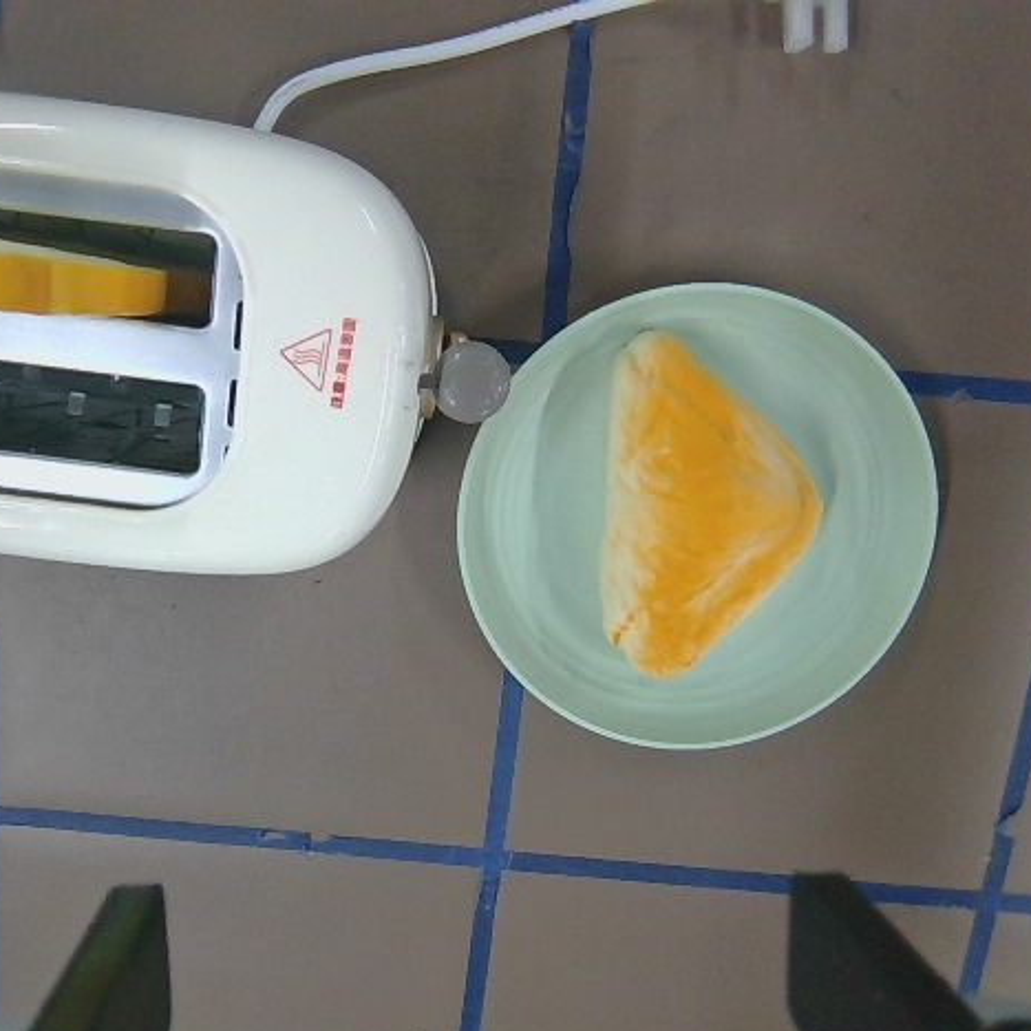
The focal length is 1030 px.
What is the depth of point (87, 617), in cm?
46.9
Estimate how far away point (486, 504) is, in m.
0.44
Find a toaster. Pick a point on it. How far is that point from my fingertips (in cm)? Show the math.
Where the fingertips would meet: at (470, 899), depth ≈ 16.0 cm
Toaster: at (226, 431), depth ≈ 29.3 cm
Ahead = object depth − fingertip depth = 29.3 − 16.0 = 13.3 cm
Right of the fingertips ≈ -6.0 cm
Down from the fingertips ≈ -8.6 cm
Total distance = √(ahead² + right² + down²) = √(13.3² + (-6.0)² + (-8.6)²) = 16.9 cm
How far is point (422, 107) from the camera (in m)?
0.42
